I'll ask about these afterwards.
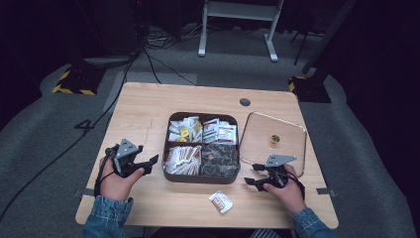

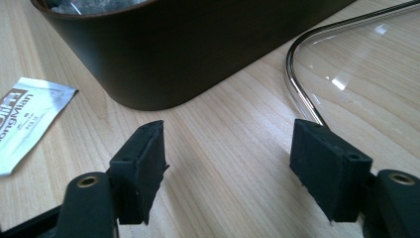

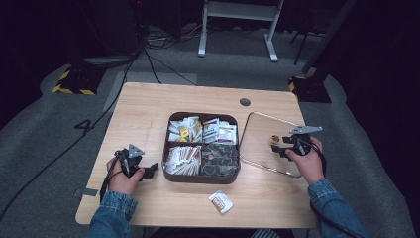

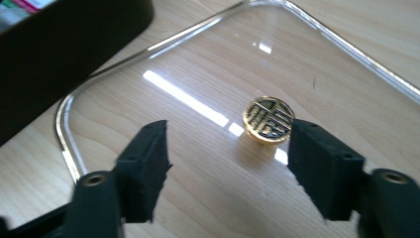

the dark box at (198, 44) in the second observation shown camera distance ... 105 millimetres.
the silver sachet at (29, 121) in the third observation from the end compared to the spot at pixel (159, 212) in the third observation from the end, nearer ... The spot at pixel (159, 212) in the third observation from the end.
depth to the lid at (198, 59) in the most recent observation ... 198 millimetres.
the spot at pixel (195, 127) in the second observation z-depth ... 122 millimetres.
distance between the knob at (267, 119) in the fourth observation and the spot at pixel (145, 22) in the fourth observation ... 158 millimetres.
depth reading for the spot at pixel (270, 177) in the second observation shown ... 103 millimetres.
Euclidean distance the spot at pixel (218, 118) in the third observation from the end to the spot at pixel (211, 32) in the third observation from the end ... 46 millimetres.
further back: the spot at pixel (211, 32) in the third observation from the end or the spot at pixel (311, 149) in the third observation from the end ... The spot at pixel (211, 32) in the third observation from the end.
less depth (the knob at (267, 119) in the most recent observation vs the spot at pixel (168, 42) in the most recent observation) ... The knob at (267, 119) in the most recent observation.
